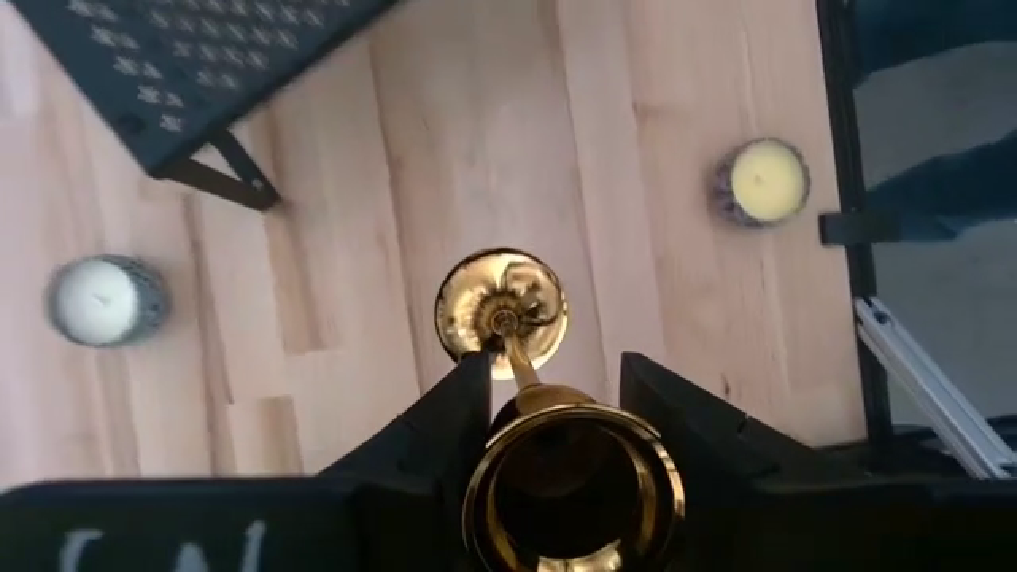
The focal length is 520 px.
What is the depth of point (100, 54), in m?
0.229
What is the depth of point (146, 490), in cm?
3.4
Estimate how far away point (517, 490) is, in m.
0.089
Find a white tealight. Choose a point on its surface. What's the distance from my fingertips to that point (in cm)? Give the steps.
Where the fingertips would meet: at (560, 381), depth ≈ 11.0 cm
White tealight: at (97, 296), depth ≈ 33.1 cm
Forward = object depth - fingertip depth = 33.1 - 11.0 = 22.1 cm
Right of the fingertips ≈ -28.0 cm
Down from the fingertips ≈ -1.6 cm
Straight-line distance = sqrt(forward^2 + right^2 + down^2) = sqrt(22.1^2 + (-28.0)^2 + (-1.6)^2) = 35.7 cm
